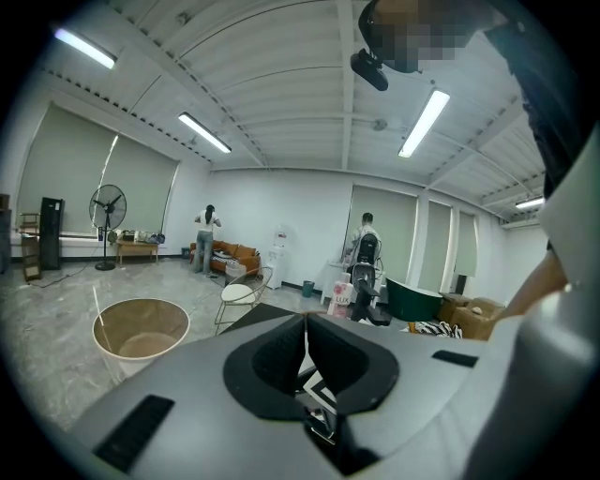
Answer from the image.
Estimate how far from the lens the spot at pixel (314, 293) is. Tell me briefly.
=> 2.83 m, roughly.
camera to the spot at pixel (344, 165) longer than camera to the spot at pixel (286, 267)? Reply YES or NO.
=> NO.
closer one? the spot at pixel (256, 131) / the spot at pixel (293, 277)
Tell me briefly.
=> Looks like the spot at pixel (256, 131).
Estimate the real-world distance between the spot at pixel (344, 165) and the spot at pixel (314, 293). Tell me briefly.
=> Just about 2.67 m.
